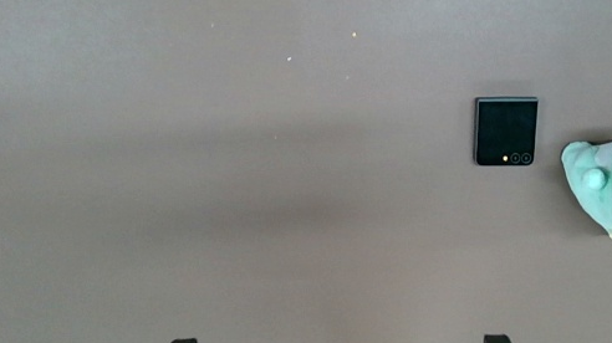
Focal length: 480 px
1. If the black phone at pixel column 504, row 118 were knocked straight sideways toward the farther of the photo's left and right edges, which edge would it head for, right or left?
left
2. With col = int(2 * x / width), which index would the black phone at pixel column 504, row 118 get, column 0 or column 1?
column 1
